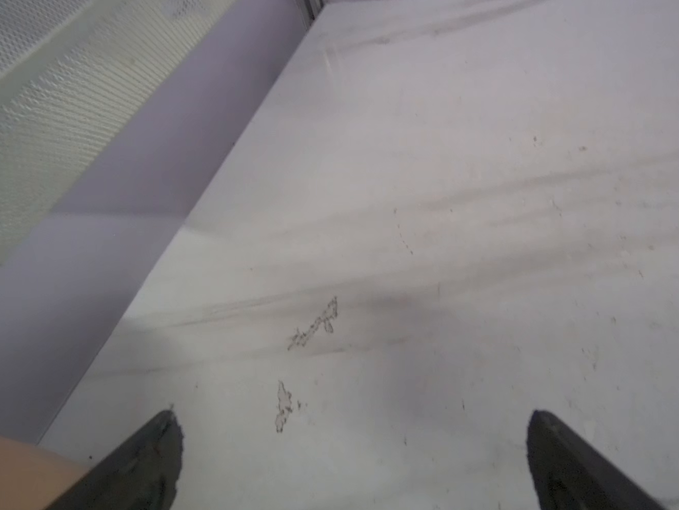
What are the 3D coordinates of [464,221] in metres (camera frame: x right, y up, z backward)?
(0.097, 0.024, -0.262)

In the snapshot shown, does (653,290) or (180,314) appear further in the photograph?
(180,314)

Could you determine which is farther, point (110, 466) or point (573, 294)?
point (573, 294)

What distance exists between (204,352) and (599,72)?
403mm

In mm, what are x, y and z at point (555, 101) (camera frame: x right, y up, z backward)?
(192, 127, -292)

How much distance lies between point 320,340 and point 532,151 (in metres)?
0.221

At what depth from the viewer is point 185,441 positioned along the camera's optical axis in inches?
9.67

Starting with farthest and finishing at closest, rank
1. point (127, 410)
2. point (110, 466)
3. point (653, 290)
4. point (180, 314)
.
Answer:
1. point (180, 314)
2. point (127, 410)
3. point (653, 290)
4. point (110, 466)

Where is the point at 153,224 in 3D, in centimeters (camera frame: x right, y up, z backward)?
(-19.0, 3.1, -36.8)

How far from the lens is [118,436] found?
0.262 meters

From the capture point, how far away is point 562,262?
0.743 feet

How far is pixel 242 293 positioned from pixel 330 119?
192 millimetres

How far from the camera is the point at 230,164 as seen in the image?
37.6 cm

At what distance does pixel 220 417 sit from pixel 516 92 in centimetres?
35.1

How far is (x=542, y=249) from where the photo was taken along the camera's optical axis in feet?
0.769

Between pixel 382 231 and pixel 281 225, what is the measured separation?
0.303 feet

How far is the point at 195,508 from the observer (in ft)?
0.734

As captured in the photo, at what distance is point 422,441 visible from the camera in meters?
0.204

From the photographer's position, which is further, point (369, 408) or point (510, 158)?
point (510, 158)

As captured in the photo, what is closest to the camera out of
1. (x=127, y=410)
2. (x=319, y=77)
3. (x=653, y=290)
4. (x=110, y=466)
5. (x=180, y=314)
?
(x=110, y=466)

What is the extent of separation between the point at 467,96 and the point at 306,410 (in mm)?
294

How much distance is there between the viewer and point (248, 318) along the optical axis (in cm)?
27.7

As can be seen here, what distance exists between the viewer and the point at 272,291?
283mm
